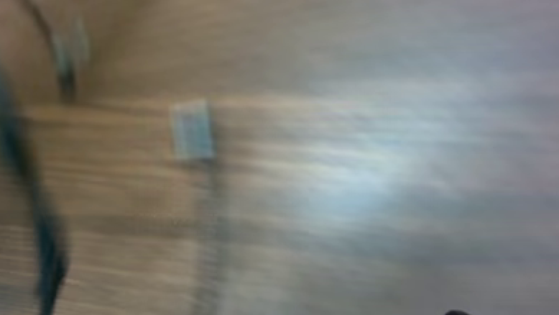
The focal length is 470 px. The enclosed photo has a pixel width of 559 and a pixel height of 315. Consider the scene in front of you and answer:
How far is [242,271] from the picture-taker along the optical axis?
0.838 ft

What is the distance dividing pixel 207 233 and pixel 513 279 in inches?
5.95

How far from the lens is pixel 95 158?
282 mm

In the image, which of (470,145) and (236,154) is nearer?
(470,145)

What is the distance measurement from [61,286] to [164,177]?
0.329 ft

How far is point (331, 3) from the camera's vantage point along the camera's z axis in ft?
0.847

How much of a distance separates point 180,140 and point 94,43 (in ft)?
0.298

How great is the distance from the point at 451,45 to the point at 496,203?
3.11 inches

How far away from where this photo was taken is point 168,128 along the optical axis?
0.273 m

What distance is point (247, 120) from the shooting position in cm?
26.3

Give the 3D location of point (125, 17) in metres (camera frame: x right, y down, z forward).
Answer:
(-0.098, -0.089, 0.286)

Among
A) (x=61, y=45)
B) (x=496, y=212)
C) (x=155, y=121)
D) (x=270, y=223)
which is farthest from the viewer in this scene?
(x=61, y=45)

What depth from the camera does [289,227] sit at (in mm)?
252

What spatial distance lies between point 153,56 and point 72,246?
0.130 m

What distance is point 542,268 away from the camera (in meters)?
0.226

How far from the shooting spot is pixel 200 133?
10.56 inches

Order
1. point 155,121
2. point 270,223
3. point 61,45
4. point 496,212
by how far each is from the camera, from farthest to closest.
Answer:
point 61,45, point 155,121, point 270,223, point 496,212

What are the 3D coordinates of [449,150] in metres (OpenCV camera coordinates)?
(0.081, -0.003, 0.239)

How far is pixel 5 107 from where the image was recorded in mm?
302

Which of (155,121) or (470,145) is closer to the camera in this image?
(470,145)

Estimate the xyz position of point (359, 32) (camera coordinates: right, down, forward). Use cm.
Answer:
(4.1, -6.6, 25.3)

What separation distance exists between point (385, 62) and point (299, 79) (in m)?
0.045
